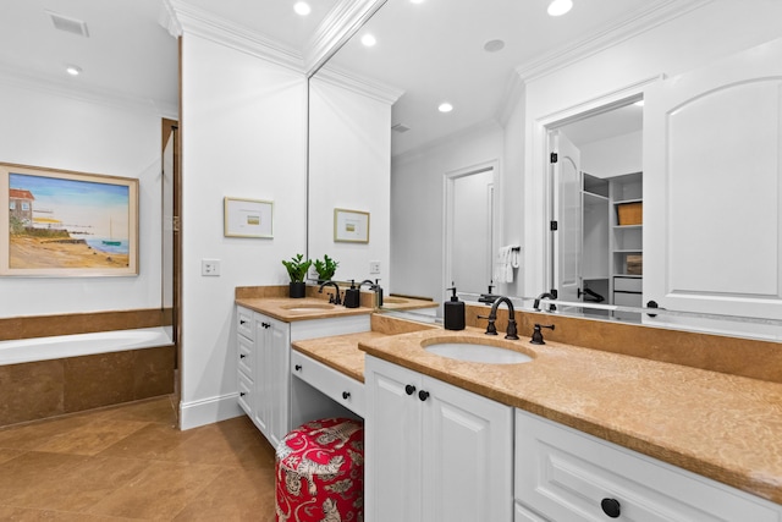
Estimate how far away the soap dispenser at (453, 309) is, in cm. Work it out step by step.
Edge pixels: (453, 282), (453, 331)
Actual size ≈ 19.9 cm
Size in pixels = 331 - 282 = 49 px
Focal length ≈ 360 px
Distance from the camera = focal length · actual size / size in pixels = 360 · 19.9 / 49 = 146.2 cm
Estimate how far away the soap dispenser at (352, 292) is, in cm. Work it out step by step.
Edge pixels: (352, 279), (351, 308)
Actual size ≈ 17.7 cm
Size in pixels = √((352 - 351)² + (308 - 279)²) = 29 px
Distance from the camera = focal length · actual size / size in pixels = 360 · 17.7 / 29 = 219.7 cm
